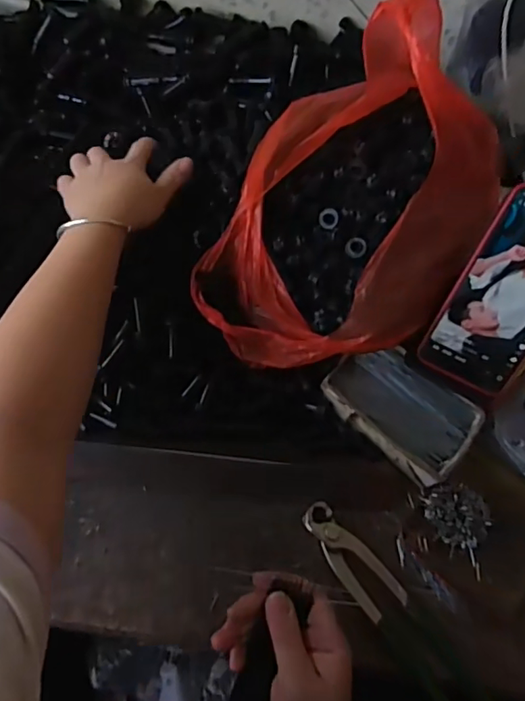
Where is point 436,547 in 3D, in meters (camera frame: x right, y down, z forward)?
(0.142, 0.161, 0.467)

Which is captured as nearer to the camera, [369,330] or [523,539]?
[369,330]

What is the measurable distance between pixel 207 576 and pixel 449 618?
19.4cm

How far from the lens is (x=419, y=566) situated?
46.4 centimetres

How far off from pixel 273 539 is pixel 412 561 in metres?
0.116

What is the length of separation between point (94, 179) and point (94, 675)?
1.015 m

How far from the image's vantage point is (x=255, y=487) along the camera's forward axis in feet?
1.512

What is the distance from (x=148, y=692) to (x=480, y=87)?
116.5cm

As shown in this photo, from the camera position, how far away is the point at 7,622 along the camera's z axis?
0.229 meters

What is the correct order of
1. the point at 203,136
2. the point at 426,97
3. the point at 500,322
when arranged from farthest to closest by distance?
the point at 203,136 > the point at 500,322 > the point at 426,97

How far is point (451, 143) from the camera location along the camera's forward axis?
1.442ft

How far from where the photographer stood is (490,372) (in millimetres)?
466

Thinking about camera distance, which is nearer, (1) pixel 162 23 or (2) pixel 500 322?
(2) pixel 500 322

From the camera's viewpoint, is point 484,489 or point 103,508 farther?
point 484,489

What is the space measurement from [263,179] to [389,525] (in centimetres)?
31.9

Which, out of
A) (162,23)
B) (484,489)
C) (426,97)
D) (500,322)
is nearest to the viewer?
(426,97)

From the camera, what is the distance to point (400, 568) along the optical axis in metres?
0.461

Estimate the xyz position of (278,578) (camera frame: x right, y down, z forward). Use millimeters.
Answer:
(10, 155, 380)

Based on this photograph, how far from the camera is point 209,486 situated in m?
0.457

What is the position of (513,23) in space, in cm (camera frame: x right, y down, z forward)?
(23.4, -30.7, 49.5)

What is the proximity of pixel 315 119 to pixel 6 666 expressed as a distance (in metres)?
0.455

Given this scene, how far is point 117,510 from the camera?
0.446 metres

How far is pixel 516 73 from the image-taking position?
53.8cm
